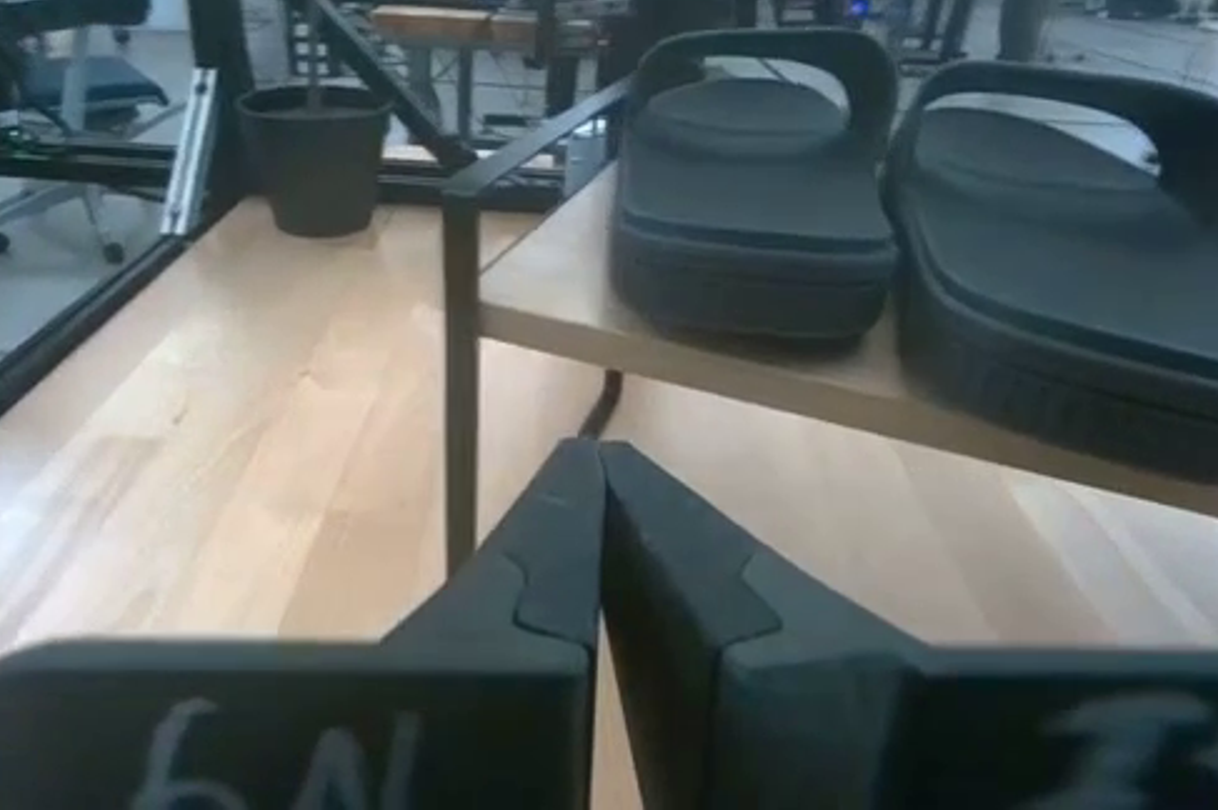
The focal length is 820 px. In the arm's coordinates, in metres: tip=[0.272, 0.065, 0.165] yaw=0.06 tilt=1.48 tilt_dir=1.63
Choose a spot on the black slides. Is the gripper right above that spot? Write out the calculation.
Black slides: pixel (756, 161)
Where the gripper would land: below the picture
Gap right in the picture ~ 0.065 m
Gap up in the picture ~ 0.174 m
Picture right, in the arm's axes = (cos(yaw), sin(yaw)) = (cos(0.06), sin(0.06)) = (0.998, 0.060)
Picture up, in the arm's axes = (-sin(yaw), cos(yaw)) = (-0.060, 0.998)
Move = gap right * picture right + gap up * picture up = 0.065 * (0.998, 0.060) + 0.174 * (-0.060, 0.998) = (0.054, 0.178) m
New position = tip + move = (0.272, 0.065) + (0.054, 0.178) = (0.326, 0.243) m
Distance to move = sqrt(0.054**2 + 0.178**2) = 0.186 m
Lined up (within 0.02 m)? 0.186 >= 0.02, so no
